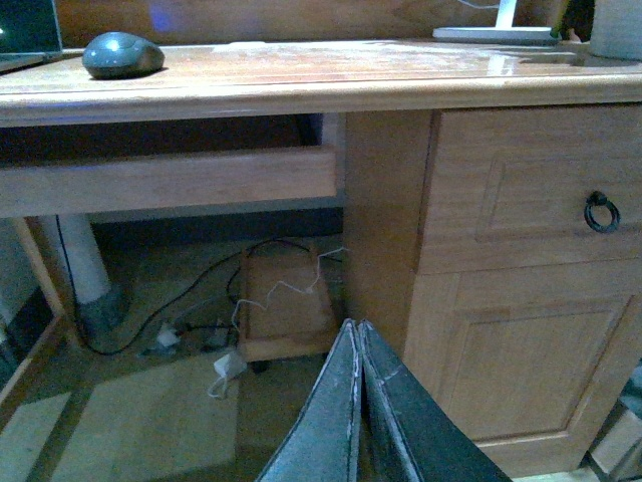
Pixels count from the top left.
For alignment with the pull-out tray at <170, 178>, would you move the gripper left or right?
left
For alignment with the mouse at <122, 53>, would you move the gripper left or right?
left
Is the pull-out tray at <170, 178> still farther away than 37 cm along the line the tool tip is pointing?
no
